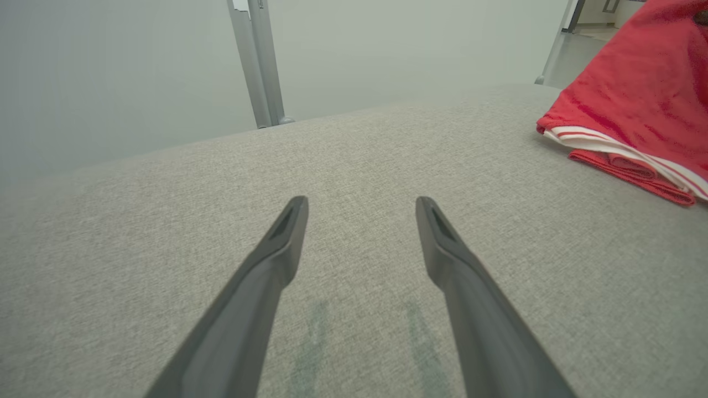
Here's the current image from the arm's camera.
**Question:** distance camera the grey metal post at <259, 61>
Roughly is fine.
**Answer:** 20 in

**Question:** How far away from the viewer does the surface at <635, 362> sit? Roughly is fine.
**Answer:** 5 in

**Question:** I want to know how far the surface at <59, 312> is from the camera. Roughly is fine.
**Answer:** 5 in

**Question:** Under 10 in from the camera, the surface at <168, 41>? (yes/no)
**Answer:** no

